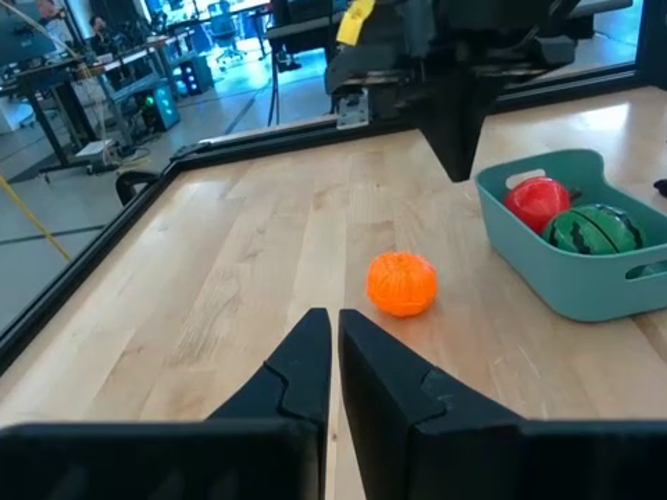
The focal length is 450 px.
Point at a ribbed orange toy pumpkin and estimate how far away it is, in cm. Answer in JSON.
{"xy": [400, 277], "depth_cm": 32.5}
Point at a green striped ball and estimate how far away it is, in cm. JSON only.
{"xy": [592, 229], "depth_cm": 28.6}
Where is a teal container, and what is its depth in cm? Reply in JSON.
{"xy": [595, 286], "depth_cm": 26.8}
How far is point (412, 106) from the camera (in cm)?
33.7
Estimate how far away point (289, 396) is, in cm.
6.4
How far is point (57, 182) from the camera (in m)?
4.181
